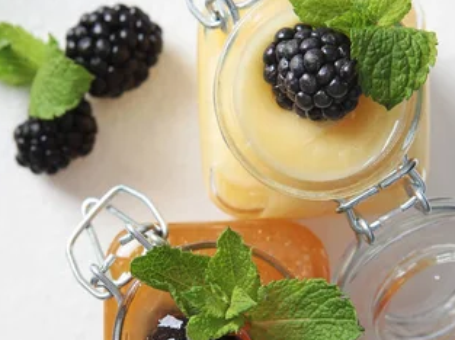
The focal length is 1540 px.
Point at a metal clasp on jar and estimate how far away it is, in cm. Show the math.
Position in the image: (131, 234)
Opposite edges: (83, 286), (143, 195)
Apparent span = √((143 − 83)² + (286 − 195)²) = 109 px
Actual span ≈ 2.7 cm
Depth = focal length × actual span / apparent span = 1540 × 2.7 / 109 = 38.1 cm
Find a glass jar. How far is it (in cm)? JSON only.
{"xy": [353, 175], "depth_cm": 36.7}
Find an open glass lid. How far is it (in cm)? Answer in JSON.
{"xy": [426, 279], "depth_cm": 40.0}
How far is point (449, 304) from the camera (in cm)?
40.3
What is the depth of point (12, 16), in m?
0.42
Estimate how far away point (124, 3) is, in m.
0.42
